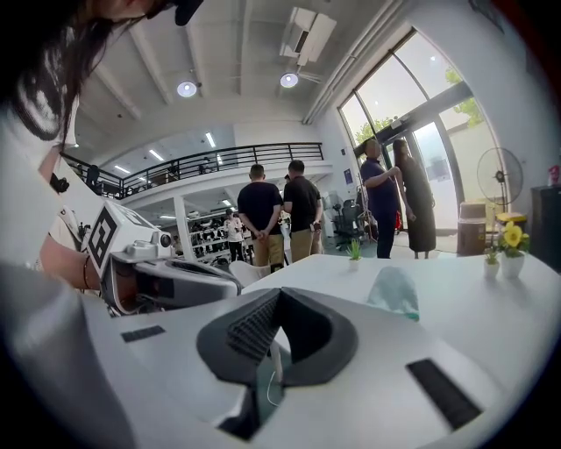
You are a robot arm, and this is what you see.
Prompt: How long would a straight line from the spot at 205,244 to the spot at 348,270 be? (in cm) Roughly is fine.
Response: Approximately 438 cm.

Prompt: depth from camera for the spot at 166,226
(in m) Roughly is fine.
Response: That's 4.26 m.

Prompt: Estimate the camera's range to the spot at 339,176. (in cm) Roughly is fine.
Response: The spot at 339,176 sits about 413 cm away.

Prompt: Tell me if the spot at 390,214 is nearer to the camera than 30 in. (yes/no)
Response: no

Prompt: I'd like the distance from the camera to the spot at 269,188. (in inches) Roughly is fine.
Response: 55 in or so.

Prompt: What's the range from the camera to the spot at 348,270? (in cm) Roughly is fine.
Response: 54 cm, roughly.

